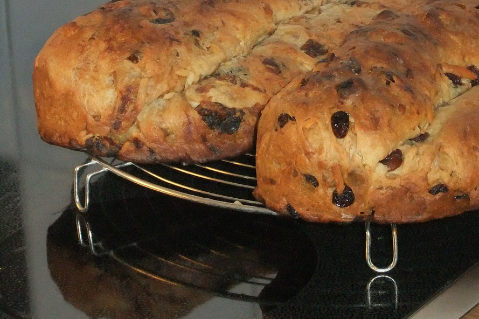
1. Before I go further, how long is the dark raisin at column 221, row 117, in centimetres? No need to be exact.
roughly 2 cm
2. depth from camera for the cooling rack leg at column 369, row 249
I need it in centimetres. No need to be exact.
roughly 61 cm
